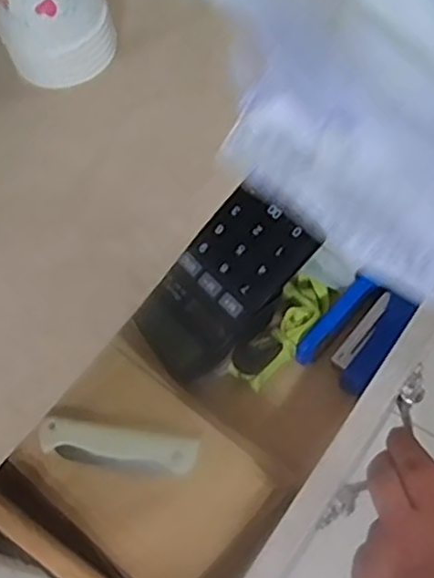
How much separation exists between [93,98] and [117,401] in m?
0.19

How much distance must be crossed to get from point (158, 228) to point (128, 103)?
0.294 ft

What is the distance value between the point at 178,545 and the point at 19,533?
0.09m

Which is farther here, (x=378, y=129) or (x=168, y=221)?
(x=168, y=221)

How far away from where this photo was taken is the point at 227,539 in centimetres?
38.0

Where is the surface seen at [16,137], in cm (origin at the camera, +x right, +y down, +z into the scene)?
(-12.8, -9.6, 44.0)

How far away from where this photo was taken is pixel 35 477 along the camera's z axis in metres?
0.42

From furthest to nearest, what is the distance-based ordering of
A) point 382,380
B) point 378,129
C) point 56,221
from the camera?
point 56,221 → point 382,380 → point 378,129

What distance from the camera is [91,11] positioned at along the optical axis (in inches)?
16.89

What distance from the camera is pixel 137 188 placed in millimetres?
401

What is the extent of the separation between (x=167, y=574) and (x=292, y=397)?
0.503 feet

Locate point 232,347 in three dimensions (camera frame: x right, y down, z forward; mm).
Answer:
(11, 41, 462)

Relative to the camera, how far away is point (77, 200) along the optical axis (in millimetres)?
409

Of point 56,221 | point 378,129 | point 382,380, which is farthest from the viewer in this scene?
point 56,221

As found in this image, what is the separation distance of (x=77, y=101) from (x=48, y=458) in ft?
0.75

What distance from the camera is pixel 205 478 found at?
402 mm

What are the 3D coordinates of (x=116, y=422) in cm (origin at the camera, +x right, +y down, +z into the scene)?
(-6.5, 8.6, 42.7)

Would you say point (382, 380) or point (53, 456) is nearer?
point (382, 380)

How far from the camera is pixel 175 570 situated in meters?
0.37

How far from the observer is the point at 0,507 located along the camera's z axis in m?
0.39

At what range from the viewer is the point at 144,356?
0.46m

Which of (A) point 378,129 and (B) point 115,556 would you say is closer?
(A) point 378,129

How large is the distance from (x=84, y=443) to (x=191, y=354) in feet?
0.33
